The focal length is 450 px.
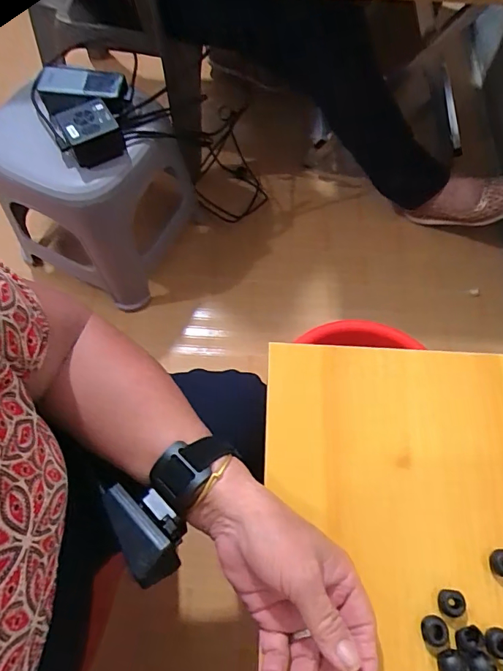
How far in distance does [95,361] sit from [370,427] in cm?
21.4

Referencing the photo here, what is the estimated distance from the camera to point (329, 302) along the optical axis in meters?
0.929

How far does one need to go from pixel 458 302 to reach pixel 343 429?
70.5 cm

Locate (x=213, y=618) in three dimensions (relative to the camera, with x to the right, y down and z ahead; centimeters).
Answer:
(-5.9, 44.6, 70.4)

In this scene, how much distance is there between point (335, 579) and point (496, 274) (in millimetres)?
867

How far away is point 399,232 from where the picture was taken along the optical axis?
38.84 inches

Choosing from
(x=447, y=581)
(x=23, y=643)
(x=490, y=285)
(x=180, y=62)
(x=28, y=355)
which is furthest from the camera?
(x=490, y=285)

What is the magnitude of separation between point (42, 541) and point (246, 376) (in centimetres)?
22.7

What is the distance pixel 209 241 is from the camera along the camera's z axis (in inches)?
36.92

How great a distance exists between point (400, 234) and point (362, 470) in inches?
29.87

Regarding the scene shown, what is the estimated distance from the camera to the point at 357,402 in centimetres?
35.0

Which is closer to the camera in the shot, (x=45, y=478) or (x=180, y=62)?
(x=45, y=478)

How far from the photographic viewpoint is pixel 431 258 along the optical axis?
3.171 feet

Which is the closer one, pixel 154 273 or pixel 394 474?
pixel 394 474

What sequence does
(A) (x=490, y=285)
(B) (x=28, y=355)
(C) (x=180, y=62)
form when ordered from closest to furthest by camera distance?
(B) (x=28, y=355), (C) (x=180, y=62), (A) (x=490, y=285)

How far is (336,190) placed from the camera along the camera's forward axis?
3.331 ft

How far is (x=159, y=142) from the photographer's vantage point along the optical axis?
2.235ft

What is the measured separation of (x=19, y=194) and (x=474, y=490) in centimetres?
70.2

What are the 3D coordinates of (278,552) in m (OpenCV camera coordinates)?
(0.016, 0.127, 0.261)

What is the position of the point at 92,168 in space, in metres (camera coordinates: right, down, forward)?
(-0.226, -0.238, 0.636)

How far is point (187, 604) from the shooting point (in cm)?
71.0

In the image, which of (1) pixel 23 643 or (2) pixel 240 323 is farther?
(2) pixel 240 323

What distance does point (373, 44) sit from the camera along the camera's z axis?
2.712 ft
